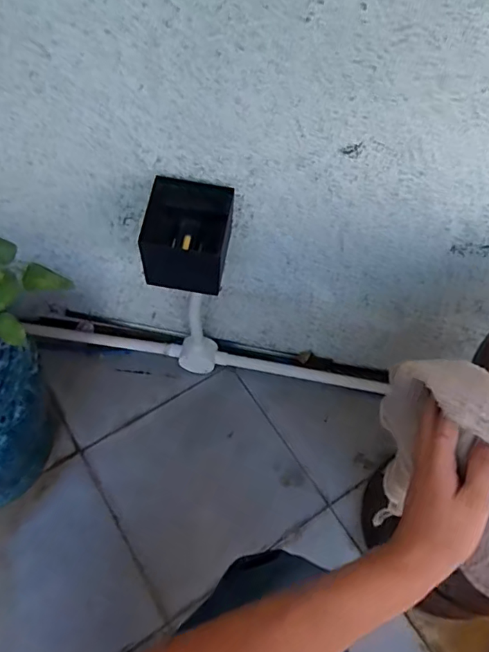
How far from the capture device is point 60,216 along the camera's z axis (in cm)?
69.8

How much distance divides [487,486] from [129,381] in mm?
640

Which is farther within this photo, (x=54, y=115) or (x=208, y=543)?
(x=208, y=543)

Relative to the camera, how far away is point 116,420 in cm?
86.0

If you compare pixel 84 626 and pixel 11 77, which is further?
pixel 84 626

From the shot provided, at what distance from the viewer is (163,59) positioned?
49.0cm

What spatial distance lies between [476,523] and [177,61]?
490mm

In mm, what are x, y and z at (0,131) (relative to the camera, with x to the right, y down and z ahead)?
(-286, -228, 585)

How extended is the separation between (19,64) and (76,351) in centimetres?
53.1

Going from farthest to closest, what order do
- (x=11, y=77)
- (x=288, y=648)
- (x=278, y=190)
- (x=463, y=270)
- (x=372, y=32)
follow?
(x=463, y=270) > (x=278, y=190) > (x=11, y=77) > (x=372, y=32) > (x=288, y=648)

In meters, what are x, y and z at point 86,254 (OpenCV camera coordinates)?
(-0.242, -0.110, 0.763)

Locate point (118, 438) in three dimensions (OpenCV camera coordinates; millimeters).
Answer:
(-212, 189, 836)

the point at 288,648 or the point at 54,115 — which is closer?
the point at 288,648

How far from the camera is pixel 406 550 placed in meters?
0.38

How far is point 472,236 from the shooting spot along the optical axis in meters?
0.64

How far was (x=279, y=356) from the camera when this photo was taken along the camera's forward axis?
918 millimetres

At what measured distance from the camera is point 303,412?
0.87m

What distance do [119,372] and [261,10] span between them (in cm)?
62.6

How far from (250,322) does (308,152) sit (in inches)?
14.12

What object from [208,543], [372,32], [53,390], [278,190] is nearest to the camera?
[372,32]

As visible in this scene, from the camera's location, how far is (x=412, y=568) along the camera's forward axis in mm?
374

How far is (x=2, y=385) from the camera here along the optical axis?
1.828 feet

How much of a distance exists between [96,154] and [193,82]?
157mm
